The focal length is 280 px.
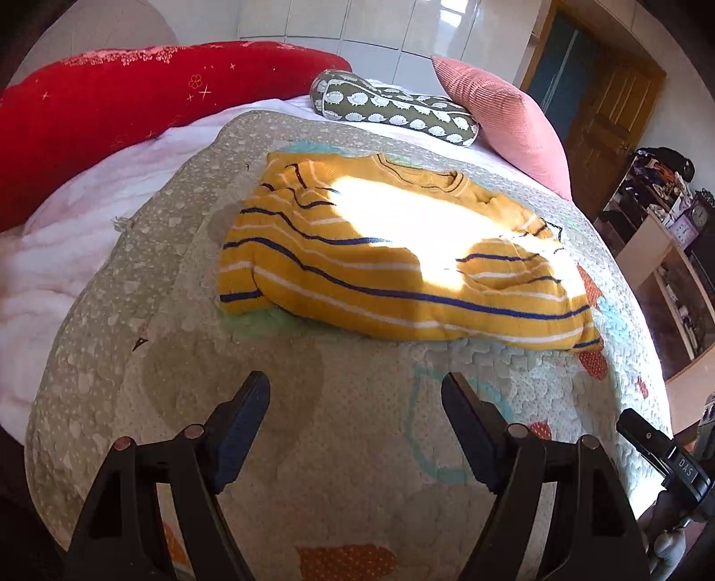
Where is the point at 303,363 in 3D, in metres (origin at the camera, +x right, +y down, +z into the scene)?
(-0.036, 0.043, 0.183)

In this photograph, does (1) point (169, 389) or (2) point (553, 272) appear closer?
(1) point (169, 389)

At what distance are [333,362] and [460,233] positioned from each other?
212 mm

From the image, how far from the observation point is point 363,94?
46.4 cm

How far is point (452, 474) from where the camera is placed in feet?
0.487

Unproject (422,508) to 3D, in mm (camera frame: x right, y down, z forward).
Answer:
(42, 129, 132)

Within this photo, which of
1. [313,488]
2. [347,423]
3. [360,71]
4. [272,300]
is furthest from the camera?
[360,71]

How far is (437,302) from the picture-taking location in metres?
0.191

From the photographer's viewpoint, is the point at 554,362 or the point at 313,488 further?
the point at 554,362

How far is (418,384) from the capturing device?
0.190 meters

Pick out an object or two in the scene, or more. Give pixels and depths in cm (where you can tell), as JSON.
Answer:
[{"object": "quilted bedspread", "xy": [313, 447], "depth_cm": 14.7}, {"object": "green hedgehog-print cushion", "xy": [393, 110], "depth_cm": 49.7}, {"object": "small yellow sweater", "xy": [393, 264], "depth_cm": 20.4}, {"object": "pink pillow", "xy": [505, 121], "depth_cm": 41.7}, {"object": "long red bolster", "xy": [112, 116]}]

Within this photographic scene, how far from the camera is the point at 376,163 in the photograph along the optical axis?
368 millimetres

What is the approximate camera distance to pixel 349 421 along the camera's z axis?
0.163 metres

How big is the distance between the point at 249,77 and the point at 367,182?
0.466 metres

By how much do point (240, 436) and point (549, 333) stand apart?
0.253 metres

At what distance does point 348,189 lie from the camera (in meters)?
0.277

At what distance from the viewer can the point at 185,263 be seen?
21.5 cm

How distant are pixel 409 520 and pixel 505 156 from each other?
0.781m
